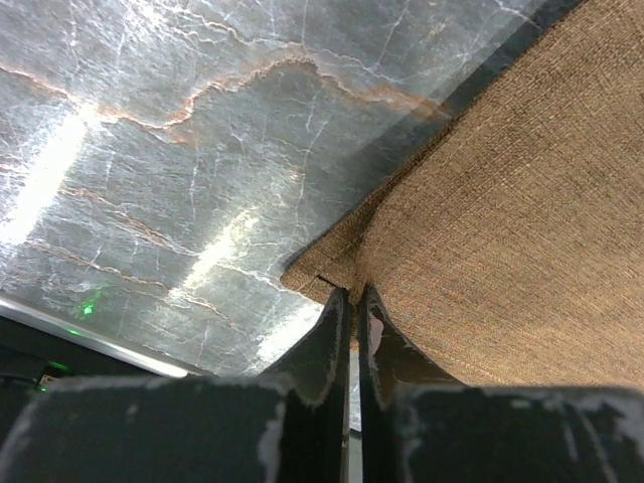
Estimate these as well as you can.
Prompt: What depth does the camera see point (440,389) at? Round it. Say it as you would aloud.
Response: Three centimetres

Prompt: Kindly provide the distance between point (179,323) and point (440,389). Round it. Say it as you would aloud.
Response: Seventeen centimetres

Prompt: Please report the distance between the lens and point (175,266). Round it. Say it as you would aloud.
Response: Sixteen centimetres

